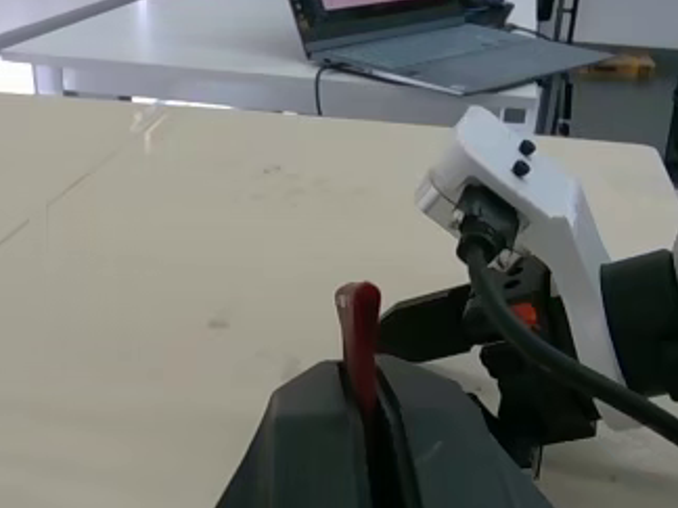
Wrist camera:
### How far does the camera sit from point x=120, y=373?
352 mm.

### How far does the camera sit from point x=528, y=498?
70 mm.

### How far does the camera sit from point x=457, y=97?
978 mm.

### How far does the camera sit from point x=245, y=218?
512 mm.

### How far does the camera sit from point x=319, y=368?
90 mm.

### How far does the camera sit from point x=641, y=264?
279 mm.

